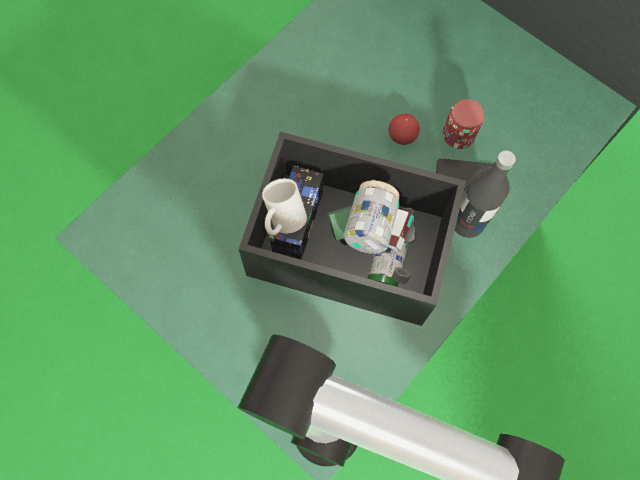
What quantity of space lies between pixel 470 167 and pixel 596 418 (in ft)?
3.426

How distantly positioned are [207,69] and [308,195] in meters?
1.284

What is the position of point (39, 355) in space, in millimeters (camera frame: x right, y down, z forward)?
(-879, 362, 2087)

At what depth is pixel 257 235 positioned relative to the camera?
132.6 cm

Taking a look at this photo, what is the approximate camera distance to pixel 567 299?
218.3 cm

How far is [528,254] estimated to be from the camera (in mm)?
2234

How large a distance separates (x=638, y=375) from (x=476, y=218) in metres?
1.130

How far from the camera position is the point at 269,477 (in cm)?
197.7

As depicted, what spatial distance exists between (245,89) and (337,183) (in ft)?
1.090

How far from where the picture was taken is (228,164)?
58.69 inches

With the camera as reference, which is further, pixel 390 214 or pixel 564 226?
pixel 564 226

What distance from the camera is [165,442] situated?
6.579 feet

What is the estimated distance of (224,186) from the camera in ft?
4.830

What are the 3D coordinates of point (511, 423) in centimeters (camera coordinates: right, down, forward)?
(58.7, 56.3, 204.3)

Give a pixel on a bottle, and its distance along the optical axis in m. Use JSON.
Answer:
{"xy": [484, 196], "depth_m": 1.258}

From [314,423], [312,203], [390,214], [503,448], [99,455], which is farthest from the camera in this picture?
[99,455]

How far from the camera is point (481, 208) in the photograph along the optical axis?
1.293m

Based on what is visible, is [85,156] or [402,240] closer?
[402,240]
